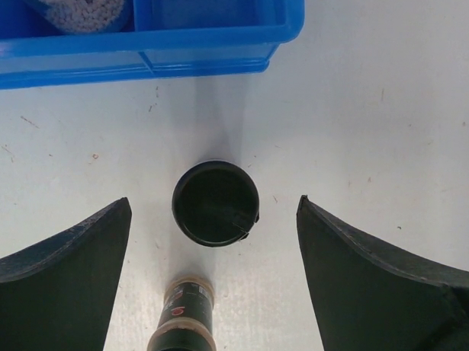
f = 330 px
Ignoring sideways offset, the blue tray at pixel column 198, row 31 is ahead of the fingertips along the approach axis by 81 mm.
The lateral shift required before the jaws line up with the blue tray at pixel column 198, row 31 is 7 mm left.
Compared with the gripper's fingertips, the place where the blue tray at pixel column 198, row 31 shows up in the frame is higher.
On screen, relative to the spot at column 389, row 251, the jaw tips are higher.
